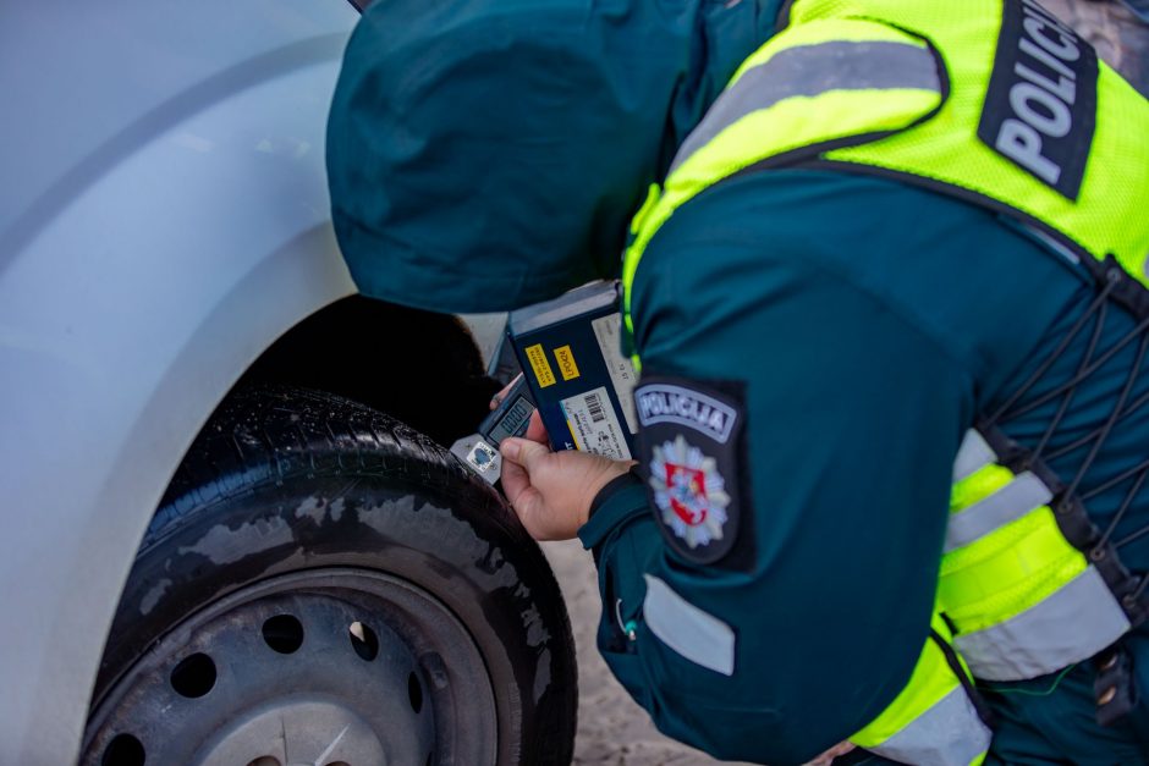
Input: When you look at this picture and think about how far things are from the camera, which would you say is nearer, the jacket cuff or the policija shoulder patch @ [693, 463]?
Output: The policija shoulder patch sits closer.
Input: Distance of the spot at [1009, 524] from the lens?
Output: Somewhere near 5.0 ft.
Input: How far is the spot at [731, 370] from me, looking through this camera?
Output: 4.6 ft, roughly.
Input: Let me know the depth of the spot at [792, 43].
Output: Depth: 4.8 ft.
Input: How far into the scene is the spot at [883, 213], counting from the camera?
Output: It's roughly 4.6 ft from the lens.
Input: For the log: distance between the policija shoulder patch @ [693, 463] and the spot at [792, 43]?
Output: Just about 1.0 ft.
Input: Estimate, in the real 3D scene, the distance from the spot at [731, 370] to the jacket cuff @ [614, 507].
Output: ~1.2 ft
